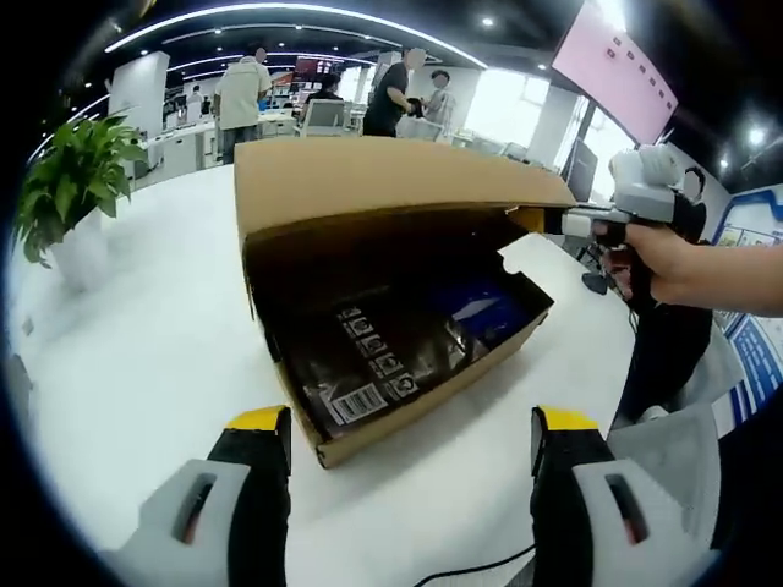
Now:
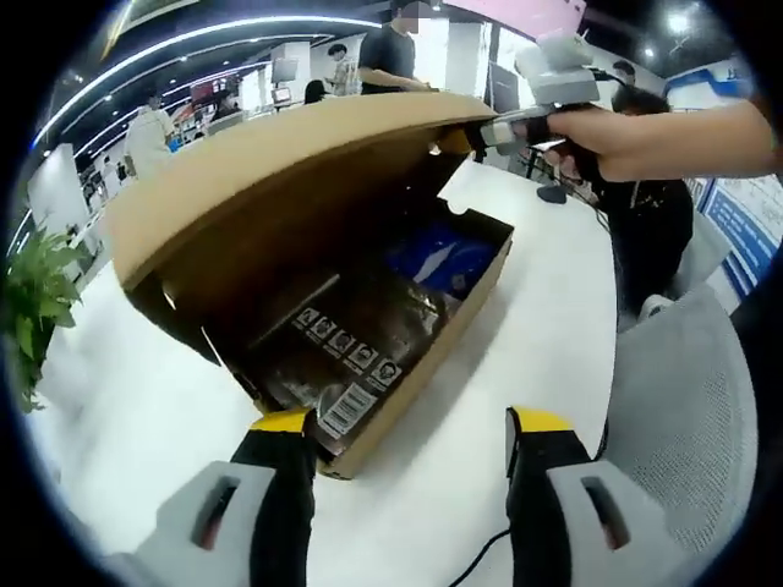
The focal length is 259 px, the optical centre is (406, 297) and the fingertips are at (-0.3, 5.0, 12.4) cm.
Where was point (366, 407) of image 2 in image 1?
[375, 408]
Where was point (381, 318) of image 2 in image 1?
[416, 337]
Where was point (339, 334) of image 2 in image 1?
[373, 337]
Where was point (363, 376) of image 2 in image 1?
[383, 380]
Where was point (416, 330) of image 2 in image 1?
[441, 360]
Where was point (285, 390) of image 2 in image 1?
[306, 365]
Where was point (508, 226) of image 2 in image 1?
[549, 299]
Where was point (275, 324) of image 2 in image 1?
[319, 306]
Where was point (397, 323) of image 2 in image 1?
[427, 347]
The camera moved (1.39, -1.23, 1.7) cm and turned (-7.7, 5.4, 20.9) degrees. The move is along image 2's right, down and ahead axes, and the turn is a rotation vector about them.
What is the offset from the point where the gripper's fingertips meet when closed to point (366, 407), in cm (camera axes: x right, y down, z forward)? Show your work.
Same point in image 1: (375, 408)
Lens distortion: small
Without the rotation = (375, 408) rotated by (7.7, -5.4, -20.9) degrees = (387, 378)
Shift in y = 378 − 407 = -29 px
Pixels from centre = 378 − 297 = 81 px
Depth = (focal length × move down − pixels from centre × move ahead) / shift = (259 × (-1.23) − 81 × 1.7) / (-29) = (-318.57 − 137.7) / (-29) = -456.27 / (-29) = 15.7 cm
Right of the camera ≈ -2.6 cm
Down from the camera ≈ 7.2 cm
Offset = (right, down, depth) − fingertips = (-2.6, 7.2, 15.7) − (-0.3, 5.0, 12.4) = (-2.3, 2.2, 3.3) cm
If I closed now, would that point be between the fingertips? no
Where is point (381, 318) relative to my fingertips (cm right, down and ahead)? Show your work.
Same point in image 1: (416, 337)
Lens distortion: small
Without the rotation = (416, 337) rotated by (7.7, -5.4, -20.9) degrees = (399, 301)
Shift in x = 399 − 381 = 18 px
Pixels from centre = 399 − 406 = -7 px
Depth = (focal length × move right − pixels from centre × move ahead) / shift = (259 × 1.39 − (-7) × 1.7) / 18 = (360.01 − (-11.9)) / 18 = 371.91 / 18 = 20.7 cm
Right of the camera = (x − centre x) × depth / focal length = (381 − 406) × 20.7 / 259 = -2.0 cm
Down from the camera = (y − centre y) × depth / focal length = (318 − 297) × 20.7 / 259 = 1.7 cm
Offset = (right, down, depth) − fingertips = (-2.0, 1.7, 20.7) − (-0.3, 5.0, 12.4) = (-1.7, -3.3, 8.3) cm
If I closed now, would that point be between the fingertips? no
